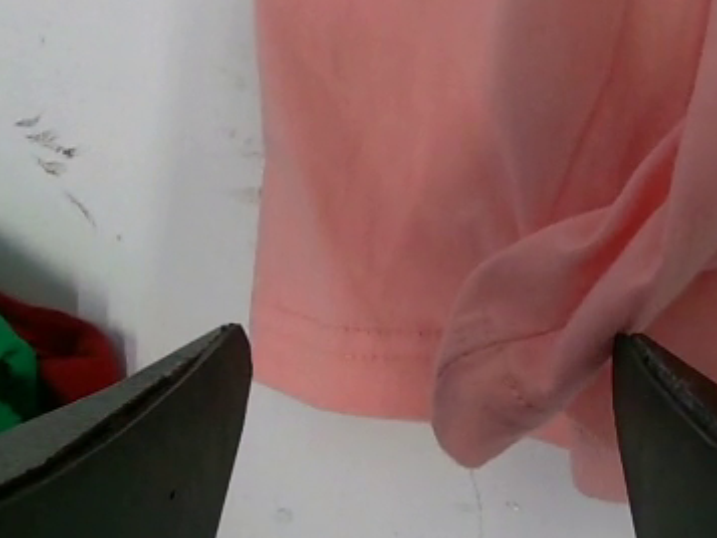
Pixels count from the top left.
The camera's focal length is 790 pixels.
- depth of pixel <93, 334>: 27.6 centimetres
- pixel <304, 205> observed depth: 20.7 centimetres
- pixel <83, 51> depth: 25.0 centimetres
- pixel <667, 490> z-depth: 10.9 centimetres
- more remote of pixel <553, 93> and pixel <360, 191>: pixel <360, 191>
